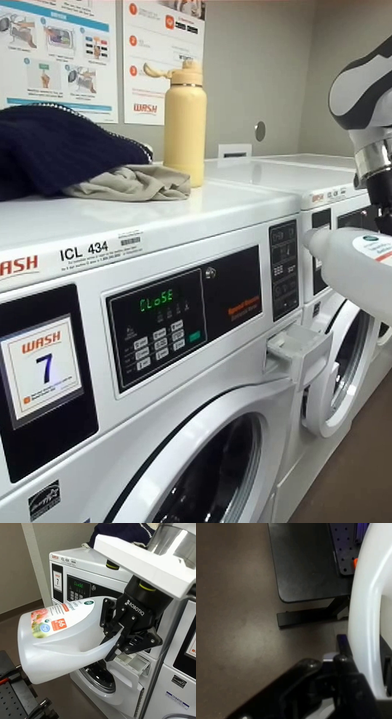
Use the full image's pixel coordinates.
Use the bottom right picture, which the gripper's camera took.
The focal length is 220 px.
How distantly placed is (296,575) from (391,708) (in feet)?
1.46

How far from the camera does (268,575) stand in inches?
52.42

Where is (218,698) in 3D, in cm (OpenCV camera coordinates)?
(-38.2, 39.6, 116.1)

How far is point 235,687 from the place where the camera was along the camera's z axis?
117.5 centimetres

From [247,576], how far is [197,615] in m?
0.35

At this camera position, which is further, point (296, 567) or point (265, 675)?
point (265, 675)

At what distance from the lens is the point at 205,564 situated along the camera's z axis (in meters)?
1.33

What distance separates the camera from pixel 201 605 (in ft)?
4.17

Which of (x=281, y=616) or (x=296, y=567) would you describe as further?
(x=281, y=616)

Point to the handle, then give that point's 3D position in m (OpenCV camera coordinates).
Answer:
(364, 627), at (0.047, 0.004, 0.141)

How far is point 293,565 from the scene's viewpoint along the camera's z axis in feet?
1.68

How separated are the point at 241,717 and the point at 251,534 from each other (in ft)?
4.77

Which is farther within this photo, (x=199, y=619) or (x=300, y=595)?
(x=199, y=619)

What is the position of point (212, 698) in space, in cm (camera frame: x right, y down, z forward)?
(-41.2, 39.6, 115.9)

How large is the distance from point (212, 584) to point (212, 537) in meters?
0.30

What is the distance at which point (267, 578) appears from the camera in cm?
132.5

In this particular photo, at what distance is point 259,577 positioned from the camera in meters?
1.33

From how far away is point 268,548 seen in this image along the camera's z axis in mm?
1383
